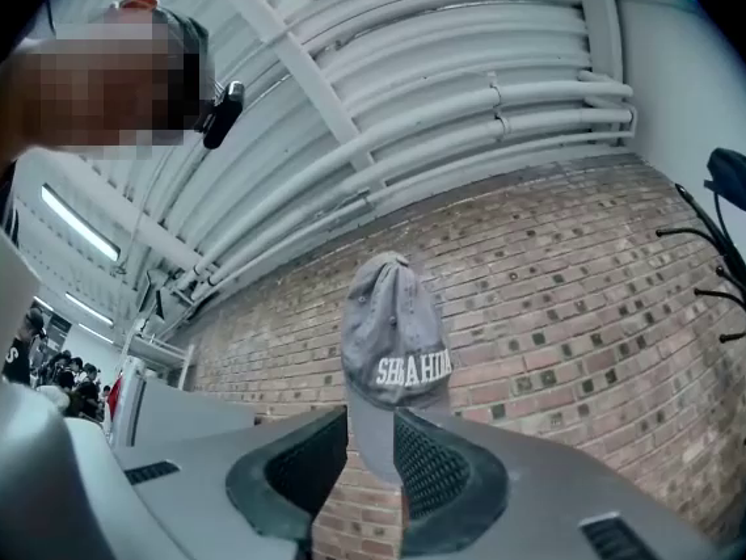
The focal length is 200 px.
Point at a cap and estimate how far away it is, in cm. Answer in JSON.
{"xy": [395, 354], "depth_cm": 19.1}
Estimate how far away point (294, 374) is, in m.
0.871
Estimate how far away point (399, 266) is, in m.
0.224
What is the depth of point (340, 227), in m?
1.216
